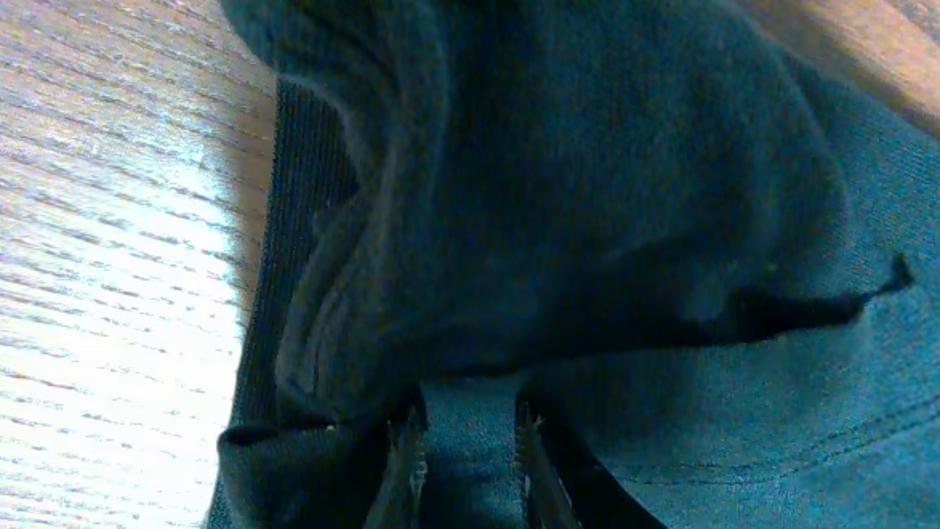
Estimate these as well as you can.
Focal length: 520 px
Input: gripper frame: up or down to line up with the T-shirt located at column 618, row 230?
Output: Up.
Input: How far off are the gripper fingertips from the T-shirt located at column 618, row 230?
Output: Approximately 4 cm.
